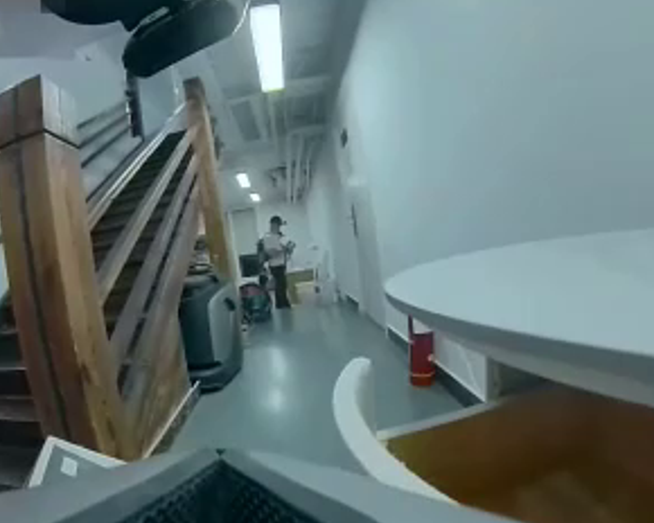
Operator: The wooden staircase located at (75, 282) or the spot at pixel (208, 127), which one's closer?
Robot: the wooden staircase located at (75, 282)
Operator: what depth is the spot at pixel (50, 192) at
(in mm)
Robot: 554 millimetres
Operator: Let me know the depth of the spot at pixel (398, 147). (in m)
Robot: 2.006 metres
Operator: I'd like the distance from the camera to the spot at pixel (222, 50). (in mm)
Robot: 2646 millimetres
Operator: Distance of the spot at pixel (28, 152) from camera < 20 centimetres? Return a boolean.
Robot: false
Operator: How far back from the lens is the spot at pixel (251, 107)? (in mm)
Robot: 3621 millimetres
